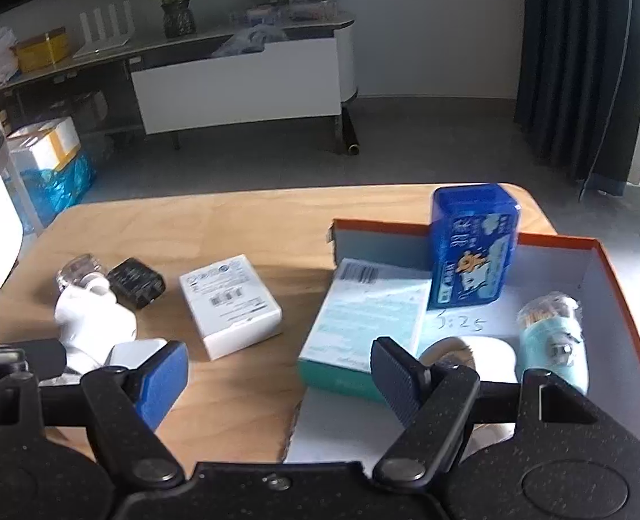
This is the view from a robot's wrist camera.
Q1. Guess how far the orange-rimmed tray seen at (618, 302) is from the lens. Use centimeters. No need to be exact. Tell me briefly. Don't guess: give 'NOT_FOUND' if it isn't shown.
A1. It's roughly 24 centimetres from the lens.

Q2. For this image, determine the depth of point (532, 138). Use centimeters. No need to be exact. Tell me briefly.
A2. 131 centimetres or so.

Q3. Find the teal box. Give the pixel, then the depth in centimeters. Don't guess: give 'NOT_FOUND' if it isn't shown.
A3. (367, 325), 26 centimetres

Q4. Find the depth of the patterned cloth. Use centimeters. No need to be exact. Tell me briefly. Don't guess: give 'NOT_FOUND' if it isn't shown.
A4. NOT_FOUND

Q5. I'd like the distance from the camera to the blue tin. Use centimeters. No need to be exact. Tell me briefly. Don't guess: give 'NOT_FOUND' if it isn't shown.
A5. The camera is 27 centimetres from the blue tin.

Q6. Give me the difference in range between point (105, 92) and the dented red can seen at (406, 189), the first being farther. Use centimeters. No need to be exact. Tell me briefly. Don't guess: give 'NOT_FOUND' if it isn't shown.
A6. NOT_FOUND

